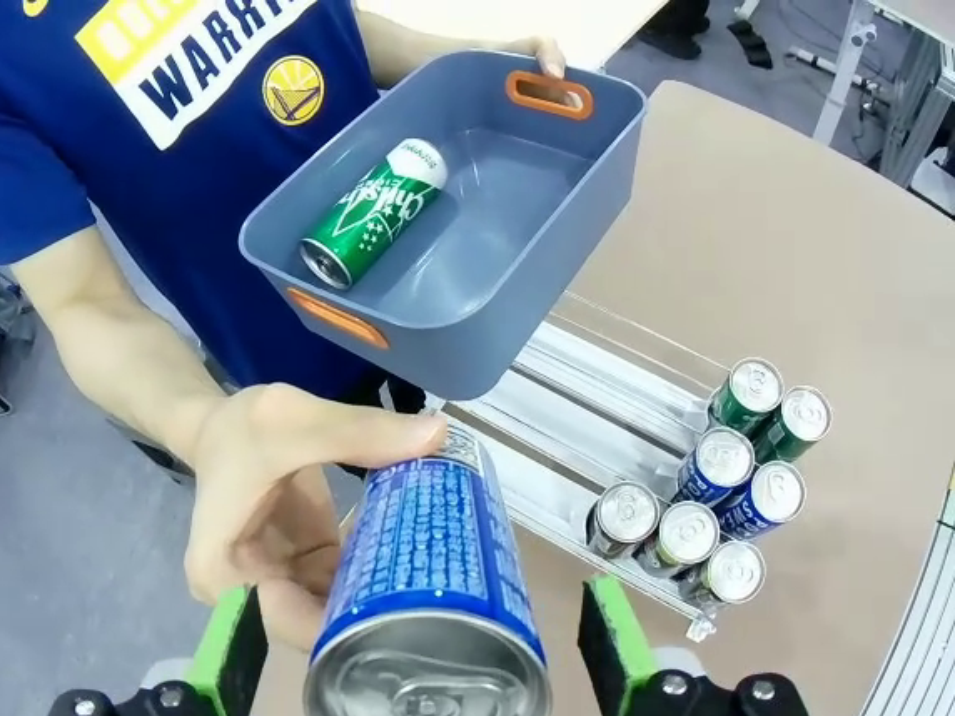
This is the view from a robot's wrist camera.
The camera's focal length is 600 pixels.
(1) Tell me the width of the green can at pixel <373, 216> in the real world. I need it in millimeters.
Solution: 50 mm
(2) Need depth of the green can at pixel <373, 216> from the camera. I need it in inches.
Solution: 16.9 in
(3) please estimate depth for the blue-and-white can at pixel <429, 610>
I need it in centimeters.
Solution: 13.5 cm
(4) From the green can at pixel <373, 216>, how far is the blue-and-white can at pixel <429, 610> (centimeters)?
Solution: 35.0 cm
